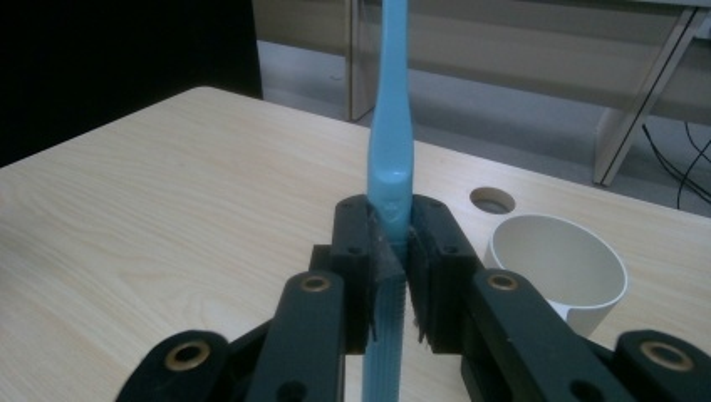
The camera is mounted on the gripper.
Compute the depth of pixel (247, 314) in camera coordinates. Answer: 28.5 cm
Distance from camera to pixel (609, 51): does it exceed 60 cm? (Y/N) Answer: Y
Find the depth of pixel (591, 141). Answer: 170.4 cm
